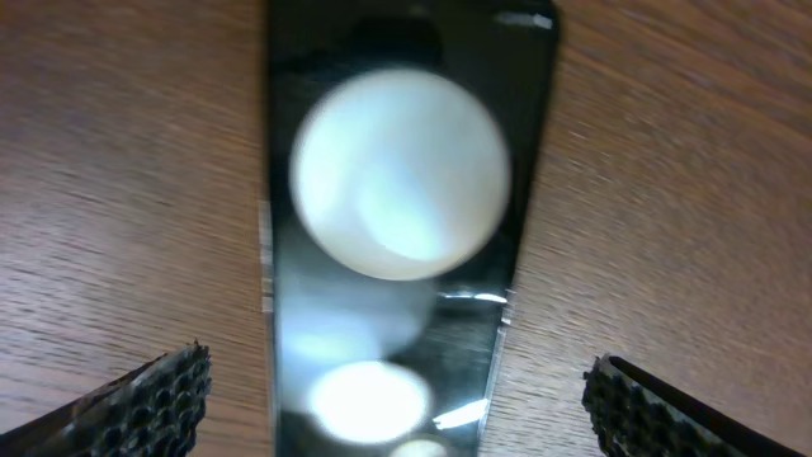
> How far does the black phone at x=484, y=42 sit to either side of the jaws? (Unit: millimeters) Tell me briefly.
Just about 21 millimeters right.
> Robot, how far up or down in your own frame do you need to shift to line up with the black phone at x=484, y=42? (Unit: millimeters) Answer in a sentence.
Moving 69 millimeters up aligns it.
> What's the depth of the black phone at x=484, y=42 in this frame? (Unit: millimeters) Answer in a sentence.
It's roughly 105 millimeters from the lens.
